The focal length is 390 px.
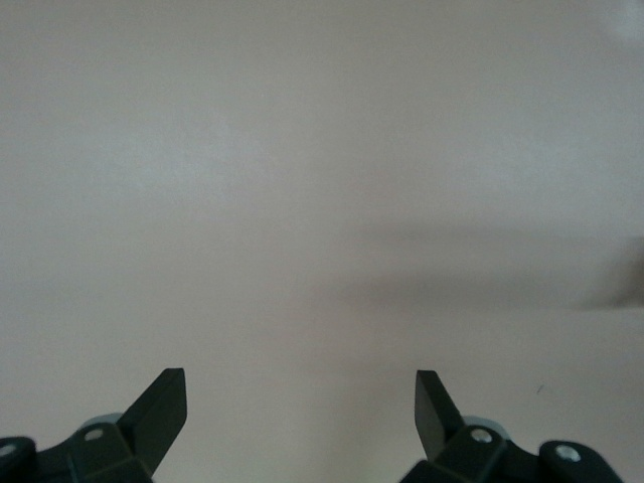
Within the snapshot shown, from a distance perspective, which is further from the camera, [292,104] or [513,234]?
[513,234]

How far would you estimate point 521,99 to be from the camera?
1.982 ft

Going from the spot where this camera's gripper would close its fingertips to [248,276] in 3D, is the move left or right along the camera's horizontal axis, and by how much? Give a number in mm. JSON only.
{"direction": "left", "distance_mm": 114}

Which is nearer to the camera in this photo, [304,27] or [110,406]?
[304,27]

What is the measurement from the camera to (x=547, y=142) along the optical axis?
0.615 m

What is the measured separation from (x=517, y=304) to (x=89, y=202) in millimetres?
713

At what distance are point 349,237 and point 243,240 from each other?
170 millimetres

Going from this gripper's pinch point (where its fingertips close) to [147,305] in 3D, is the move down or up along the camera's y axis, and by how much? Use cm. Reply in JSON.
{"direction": "down", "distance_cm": 3.5}

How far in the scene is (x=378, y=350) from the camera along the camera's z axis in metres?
0.655

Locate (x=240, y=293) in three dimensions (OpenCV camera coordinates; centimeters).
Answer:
(-13.7, 7.7, 63.3)

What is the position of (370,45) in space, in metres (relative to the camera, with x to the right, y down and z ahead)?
(0.069, -0.302, 0.586)

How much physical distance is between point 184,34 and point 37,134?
0.887ft

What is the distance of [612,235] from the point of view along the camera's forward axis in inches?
25.19

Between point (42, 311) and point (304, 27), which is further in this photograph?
point (42, 311)

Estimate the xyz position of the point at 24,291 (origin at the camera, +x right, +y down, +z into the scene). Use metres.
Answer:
(-0.483, 0.073, 0.621)

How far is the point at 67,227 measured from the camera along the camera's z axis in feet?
1.999

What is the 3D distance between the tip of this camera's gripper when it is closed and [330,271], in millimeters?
469

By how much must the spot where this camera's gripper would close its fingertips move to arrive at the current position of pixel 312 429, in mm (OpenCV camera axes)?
(-12, 255, 508)

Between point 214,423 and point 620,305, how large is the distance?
0.720 m

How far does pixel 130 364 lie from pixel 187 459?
19.5cm

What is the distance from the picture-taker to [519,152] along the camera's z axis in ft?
2.020

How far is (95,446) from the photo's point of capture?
0.100 meters

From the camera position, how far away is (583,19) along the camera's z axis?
0.591m

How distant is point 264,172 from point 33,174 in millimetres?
355

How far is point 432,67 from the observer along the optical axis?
59.3cm
